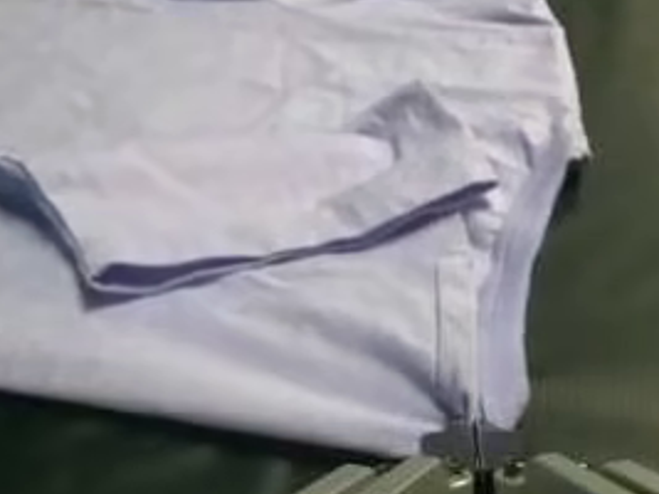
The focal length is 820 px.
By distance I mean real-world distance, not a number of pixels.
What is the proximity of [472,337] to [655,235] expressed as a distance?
0.094 meters

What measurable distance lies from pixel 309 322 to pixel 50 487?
9.1 centimetres

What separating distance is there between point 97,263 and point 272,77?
0.484ft

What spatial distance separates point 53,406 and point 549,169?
0.647 ft

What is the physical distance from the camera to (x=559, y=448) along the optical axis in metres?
0.237

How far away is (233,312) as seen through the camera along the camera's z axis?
0.919ft

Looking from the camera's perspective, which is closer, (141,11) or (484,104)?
(484,104)

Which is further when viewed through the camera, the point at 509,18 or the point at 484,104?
the point at 509,18

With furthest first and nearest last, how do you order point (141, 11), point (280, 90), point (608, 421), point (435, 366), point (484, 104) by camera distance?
point (141, 11) > point (280, 90) > point (484, 104) > point (435, 366) > point (608, 421)

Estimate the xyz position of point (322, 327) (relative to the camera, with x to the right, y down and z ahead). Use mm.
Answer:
(-2, 26, 267)

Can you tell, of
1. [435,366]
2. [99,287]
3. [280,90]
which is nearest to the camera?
[435,366]

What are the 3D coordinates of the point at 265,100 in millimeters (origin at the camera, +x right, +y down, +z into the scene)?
(-29, -69, 391)

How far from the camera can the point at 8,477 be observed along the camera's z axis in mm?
259

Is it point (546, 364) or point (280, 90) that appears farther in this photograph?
point (280, 90)

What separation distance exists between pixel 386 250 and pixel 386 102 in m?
0.093

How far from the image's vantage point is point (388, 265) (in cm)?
28.4

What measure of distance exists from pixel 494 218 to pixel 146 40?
0.246 m

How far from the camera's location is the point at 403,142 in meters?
0.336

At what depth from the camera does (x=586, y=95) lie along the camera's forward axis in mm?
370

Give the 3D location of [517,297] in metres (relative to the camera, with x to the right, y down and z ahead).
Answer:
(0.064, 0.017, 0.269)

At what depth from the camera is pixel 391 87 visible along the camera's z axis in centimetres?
38.0

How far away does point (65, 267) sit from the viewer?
0.314 m

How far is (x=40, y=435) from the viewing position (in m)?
0.269
